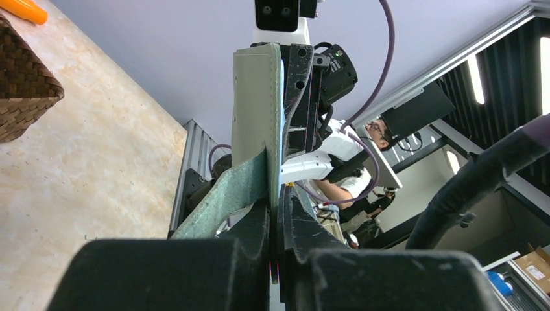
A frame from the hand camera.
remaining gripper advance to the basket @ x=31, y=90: 17.1 cm
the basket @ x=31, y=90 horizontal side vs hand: Left
